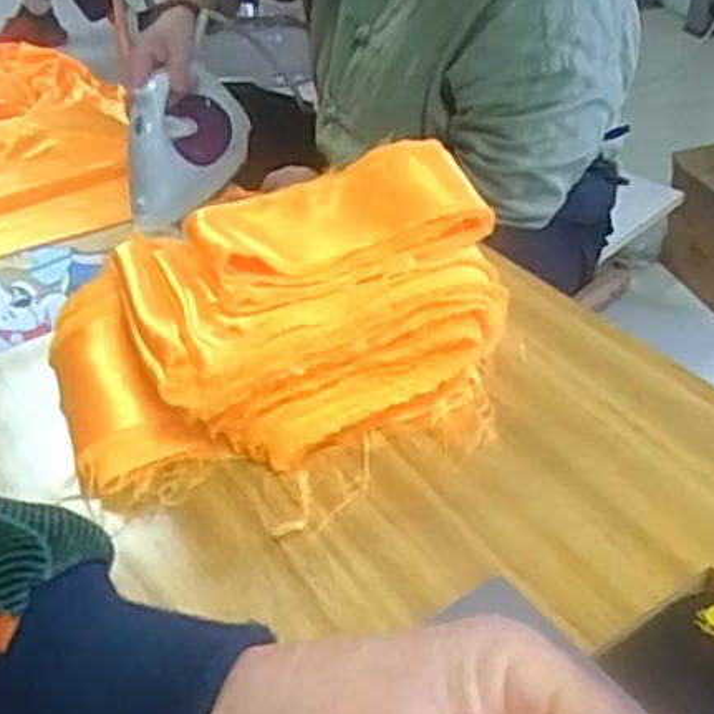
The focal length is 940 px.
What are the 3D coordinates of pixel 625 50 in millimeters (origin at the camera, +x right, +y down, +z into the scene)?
(303, -346, 1060)

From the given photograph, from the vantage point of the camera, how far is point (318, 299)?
35.3 cm

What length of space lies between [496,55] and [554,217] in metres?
0.195

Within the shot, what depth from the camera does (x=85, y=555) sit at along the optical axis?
0.719 feet

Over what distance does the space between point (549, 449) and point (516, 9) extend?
2.296 feet

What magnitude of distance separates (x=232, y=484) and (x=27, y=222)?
2.766ft

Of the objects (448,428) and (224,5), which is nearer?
(448,428)

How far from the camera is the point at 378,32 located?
1089 millimetres

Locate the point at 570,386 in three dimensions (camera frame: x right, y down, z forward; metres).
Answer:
(0.087, 0.012, 0.383)

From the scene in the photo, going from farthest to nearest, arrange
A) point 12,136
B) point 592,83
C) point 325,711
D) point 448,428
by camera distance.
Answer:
point 12,136
point 592,83
point 448,428
point 325,711

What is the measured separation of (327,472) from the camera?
13.50 inches

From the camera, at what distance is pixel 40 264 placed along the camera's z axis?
3.346 feet

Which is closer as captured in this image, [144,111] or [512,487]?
[512,487]

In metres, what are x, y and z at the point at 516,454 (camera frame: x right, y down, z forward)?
(0.059, 0.036, 0.347)

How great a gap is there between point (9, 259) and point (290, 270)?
754mm

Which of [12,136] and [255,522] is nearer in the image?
[255,522]

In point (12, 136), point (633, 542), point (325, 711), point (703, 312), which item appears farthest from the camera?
point (703, 312)

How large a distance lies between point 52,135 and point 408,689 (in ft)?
4.113

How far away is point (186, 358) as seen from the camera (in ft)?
1.068

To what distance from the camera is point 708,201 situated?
5.785 ft

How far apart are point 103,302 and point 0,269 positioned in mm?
696

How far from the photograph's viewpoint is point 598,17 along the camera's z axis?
3.208ft

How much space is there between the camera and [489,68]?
971 millimetres
